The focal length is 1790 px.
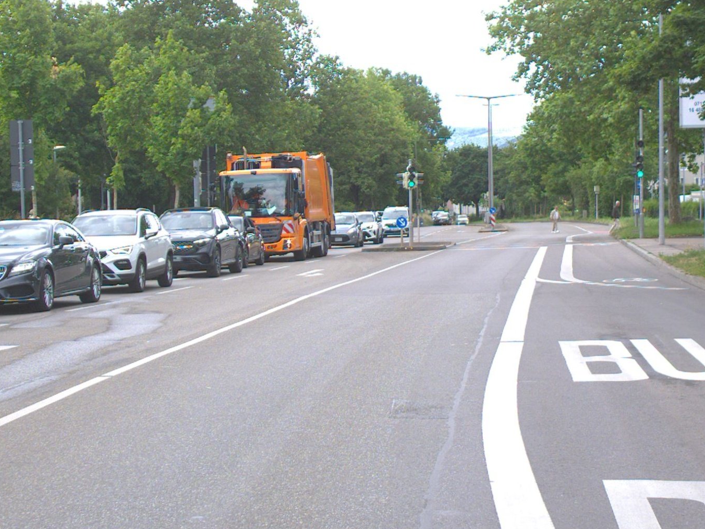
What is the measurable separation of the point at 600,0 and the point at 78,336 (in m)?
56.7

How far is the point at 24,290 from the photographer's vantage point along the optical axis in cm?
2632

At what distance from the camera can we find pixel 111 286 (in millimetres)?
29730

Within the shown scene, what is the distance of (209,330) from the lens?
67.7ft

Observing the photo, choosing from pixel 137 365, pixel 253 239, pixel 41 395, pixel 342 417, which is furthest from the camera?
pixel 253 239

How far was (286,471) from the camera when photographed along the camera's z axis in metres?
10.0

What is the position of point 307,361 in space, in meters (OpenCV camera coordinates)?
(-0.42, 0.90, 16.63)

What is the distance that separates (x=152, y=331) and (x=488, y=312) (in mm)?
4858

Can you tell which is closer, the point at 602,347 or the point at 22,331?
the point at 602,347

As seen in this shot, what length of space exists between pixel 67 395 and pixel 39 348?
15.7 feet

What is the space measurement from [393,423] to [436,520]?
358 cm

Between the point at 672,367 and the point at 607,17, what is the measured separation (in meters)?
61.6

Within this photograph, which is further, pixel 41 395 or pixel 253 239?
pixel 253 239

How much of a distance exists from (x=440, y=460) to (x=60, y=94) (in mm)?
36763

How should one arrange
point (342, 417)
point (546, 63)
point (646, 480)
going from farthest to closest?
point (546, 63)
point (342, 417)
point (646, 480)

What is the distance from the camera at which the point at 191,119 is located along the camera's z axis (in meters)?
61.7

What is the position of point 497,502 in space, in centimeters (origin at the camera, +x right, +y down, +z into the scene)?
(73, 119, 900)

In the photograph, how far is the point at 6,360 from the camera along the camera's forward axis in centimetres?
1690

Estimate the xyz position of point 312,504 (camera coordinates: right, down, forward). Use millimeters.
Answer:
(-203, 1202, 9017)

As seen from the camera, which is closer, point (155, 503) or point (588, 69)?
point (155, 503)

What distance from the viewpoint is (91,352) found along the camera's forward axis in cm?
1749

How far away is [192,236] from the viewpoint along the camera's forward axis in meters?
41.1

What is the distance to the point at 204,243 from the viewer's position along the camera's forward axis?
135ft
